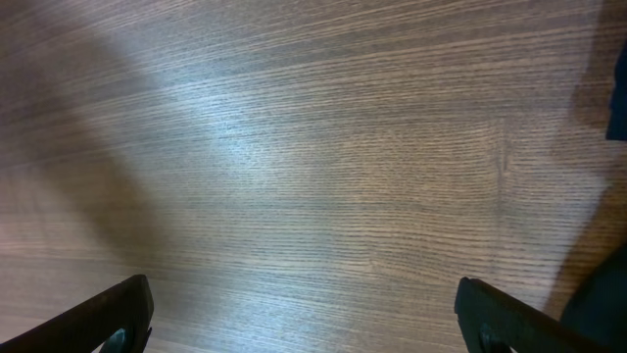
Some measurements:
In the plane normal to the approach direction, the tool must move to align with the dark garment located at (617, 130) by 145 millimetres to the right and 28 millimetres up.
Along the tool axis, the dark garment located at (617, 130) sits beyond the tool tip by 74 millimetres.
